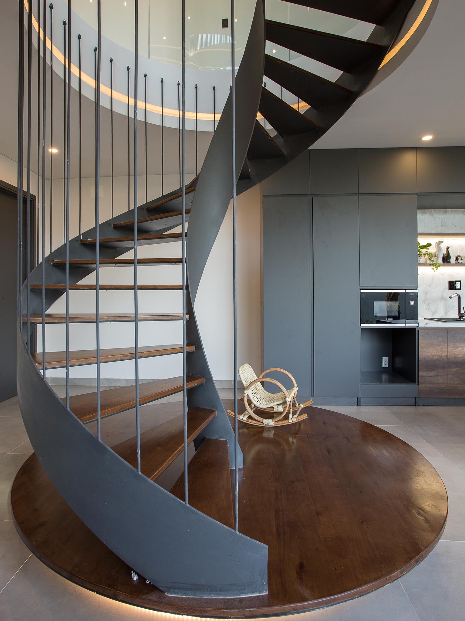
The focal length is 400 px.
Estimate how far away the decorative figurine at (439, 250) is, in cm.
449.2
